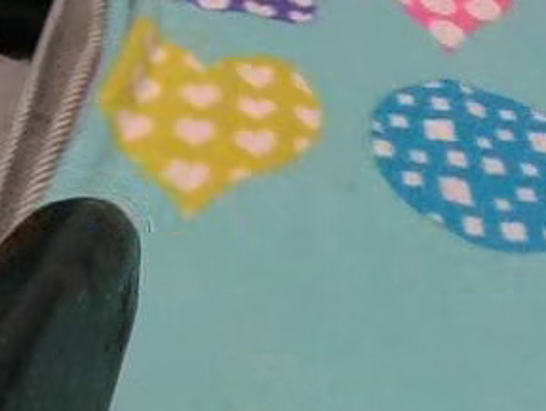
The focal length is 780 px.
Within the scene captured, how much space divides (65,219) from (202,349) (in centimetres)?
20.4

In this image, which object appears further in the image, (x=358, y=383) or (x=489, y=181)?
(x=489, y=181)

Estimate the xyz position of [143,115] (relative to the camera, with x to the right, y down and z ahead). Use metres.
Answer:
(-0.062, -0.044, 0.376)

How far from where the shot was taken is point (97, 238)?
90 mm

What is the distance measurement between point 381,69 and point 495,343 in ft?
0.626

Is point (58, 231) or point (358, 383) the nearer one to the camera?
point (58, 231)

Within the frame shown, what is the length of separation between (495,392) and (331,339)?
0.068m

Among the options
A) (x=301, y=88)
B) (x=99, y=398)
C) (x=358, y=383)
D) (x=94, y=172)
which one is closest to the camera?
(x=99, y=398)

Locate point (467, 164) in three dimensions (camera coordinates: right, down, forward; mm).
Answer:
(102, -22, 398)

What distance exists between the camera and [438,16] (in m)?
0.504

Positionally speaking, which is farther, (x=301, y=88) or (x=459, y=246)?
(x=301, y=88)

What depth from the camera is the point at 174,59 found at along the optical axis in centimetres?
40.9

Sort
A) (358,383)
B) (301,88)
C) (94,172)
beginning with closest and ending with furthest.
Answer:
(358,383), (94,172), (301,88)

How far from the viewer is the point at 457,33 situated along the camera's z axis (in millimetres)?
492

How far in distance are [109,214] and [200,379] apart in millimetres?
194

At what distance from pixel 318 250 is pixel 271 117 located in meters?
0.090

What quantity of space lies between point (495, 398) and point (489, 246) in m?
0.086

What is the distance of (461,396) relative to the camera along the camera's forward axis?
0.293 m

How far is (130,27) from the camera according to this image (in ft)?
1.360

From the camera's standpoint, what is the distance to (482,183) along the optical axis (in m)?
0.389

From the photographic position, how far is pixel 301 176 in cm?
36.7

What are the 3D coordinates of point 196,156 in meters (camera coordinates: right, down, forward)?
(-0.035, -0.023, 0.362)

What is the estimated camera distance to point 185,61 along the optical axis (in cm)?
41.0
